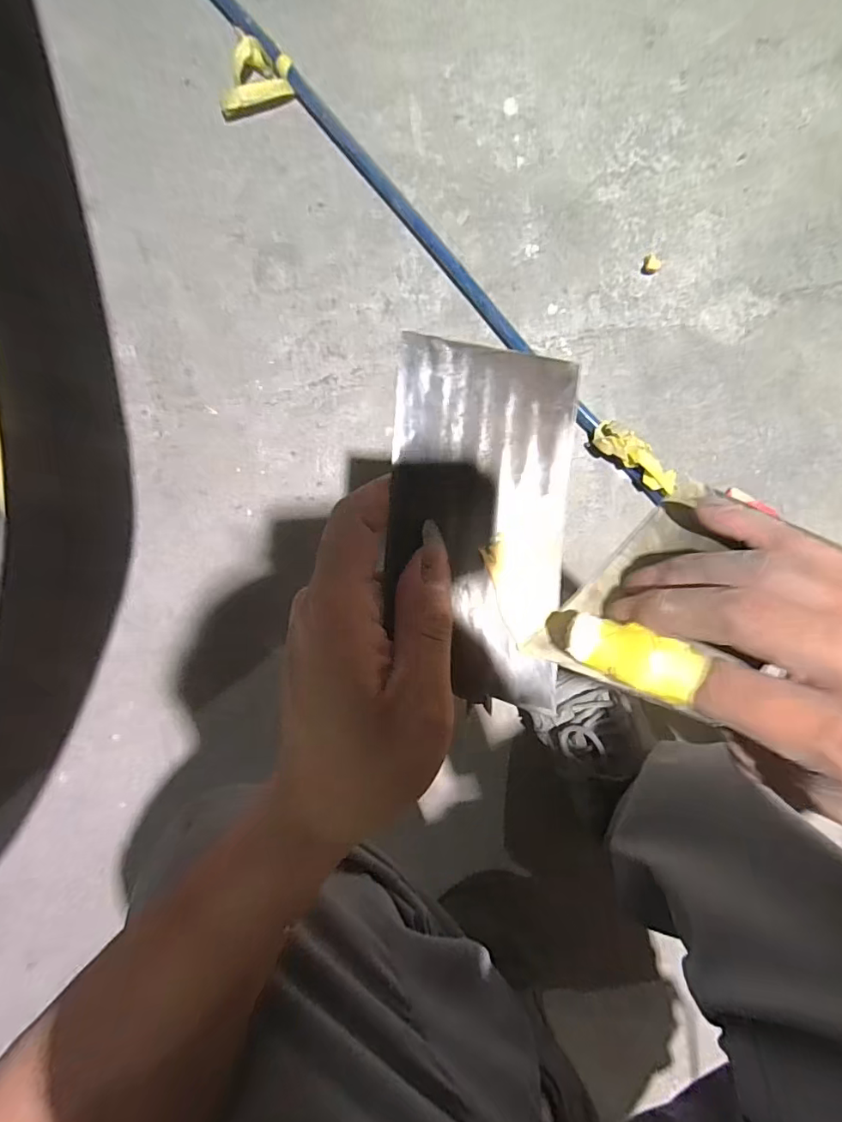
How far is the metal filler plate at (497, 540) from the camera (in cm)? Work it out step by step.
Opposite edges: (490, 346), (464, 699)
Actual size ≈ 14.2 cm
Apparent size = √((490 - 464)² + (699 - 346)²) = 354 px
Focal length ≈ 520 px
Depth = focal length · actual size / apparent size = 520 · 14.2 / 354 = 20.9 cm
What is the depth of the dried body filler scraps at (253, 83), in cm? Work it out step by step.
Opposite edges: (242, 34), (242, 118)
Actual size ≈ 7.1 cm
Apparent size = 118 - 34 = 84 px
Depth = focal length · actual size / apparent size = 520 · 7.1 / 84 = 44.0 cm
